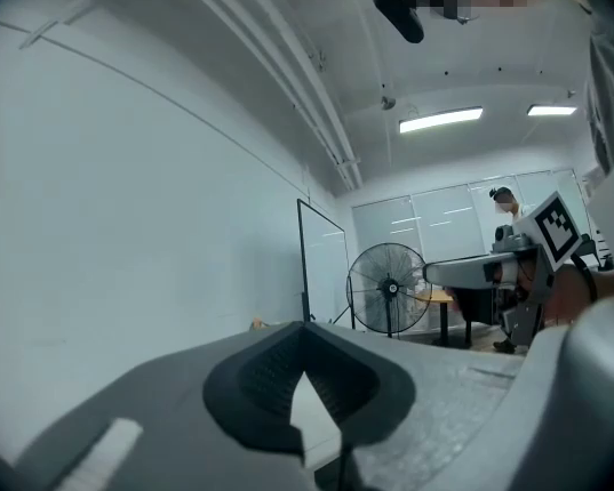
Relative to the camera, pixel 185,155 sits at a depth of 0.62 m.
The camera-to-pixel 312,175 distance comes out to 2.08 m.
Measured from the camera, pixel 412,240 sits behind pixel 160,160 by 1.85 m.
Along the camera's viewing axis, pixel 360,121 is 2.10 m out.
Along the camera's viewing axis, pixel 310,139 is 2.09 m out.
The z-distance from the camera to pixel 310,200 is 1.87 m.
